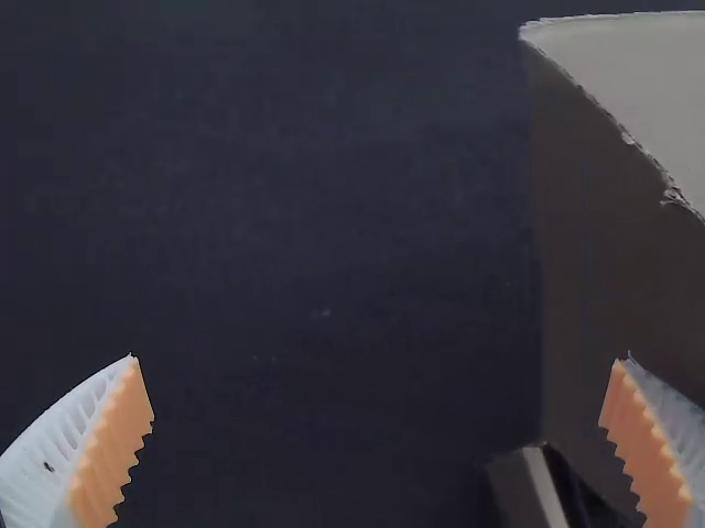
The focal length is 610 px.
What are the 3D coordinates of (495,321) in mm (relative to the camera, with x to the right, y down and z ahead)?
(56, 23, 292)

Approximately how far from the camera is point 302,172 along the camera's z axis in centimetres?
32.6

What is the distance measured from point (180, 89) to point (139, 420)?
28.4 centimetres

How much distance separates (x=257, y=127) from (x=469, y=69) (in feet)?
0.44

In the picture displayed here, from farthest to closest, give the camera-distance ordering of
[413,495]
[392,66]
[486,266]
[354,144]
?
[392,66]
[354,144]
[486,266]
[413,495]

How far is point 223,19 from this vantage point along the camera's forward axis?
378mm

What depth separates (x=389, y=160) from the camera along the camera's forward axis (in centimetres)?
32.8

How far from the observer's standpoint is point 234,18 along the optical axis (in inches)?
14.87

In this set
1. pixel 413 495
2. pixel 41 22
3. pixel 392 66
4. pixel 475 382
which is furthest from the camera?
pixel 41 22

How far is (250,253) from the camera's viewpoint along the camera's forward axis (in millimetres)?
307

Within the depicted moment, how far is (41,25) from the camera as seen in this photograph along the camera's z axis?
1.285 ft

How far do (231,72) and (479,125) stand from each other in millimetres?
158

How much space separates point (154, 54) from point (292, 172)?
0.491ft

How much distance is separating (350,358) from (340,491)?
0.211 ft

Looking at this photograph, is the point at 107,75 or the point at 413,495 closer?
the point at 413,495

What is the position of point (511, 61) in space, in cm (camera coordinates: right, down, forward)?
(8.4, -13.7, 35.9)

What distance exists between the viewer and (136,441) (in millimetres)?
120

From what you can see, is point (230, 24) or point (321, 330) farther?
point (230, 24)

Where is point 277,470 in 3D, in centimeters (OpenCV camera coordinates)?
(-4.7, 9.0, 26.4)

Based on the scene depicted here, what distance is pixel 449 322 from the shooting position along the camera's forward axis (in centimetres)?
29.2

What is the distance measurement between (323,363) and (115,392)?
0.17 meters

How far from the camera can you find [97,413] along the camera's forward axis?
0.348 ft

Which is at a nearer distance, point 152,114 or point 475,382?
point 475,382
